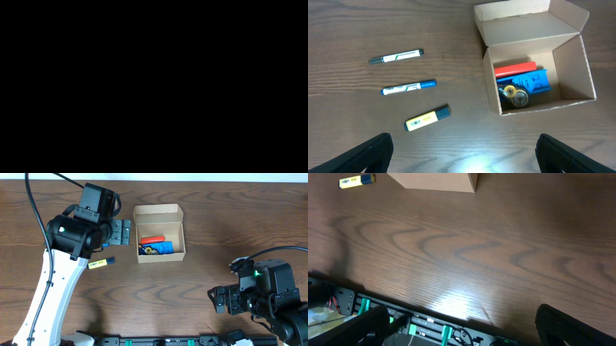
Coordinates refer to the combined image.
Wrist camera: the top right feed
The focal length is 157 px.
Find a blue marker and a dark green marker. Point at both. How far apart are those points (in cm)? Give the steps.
Blue marker: at (408, 86), depth: about 38.6 cm
Dark green marker: at (396, 56), depth: about 39.6 cm
Difference in the image plane: about 8.3 cm
Depth difference = 39.6 - 38.6 = 1.0 cm
Total distance = sqrt(difference in the image plane^2 + depth difference^2) = sqrt(8.3^2 + 1.0^2) = 8.4 cm
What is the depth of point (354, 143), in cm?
38.6
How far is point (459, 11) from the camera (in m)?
0.421
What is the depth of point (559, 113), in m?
0.389
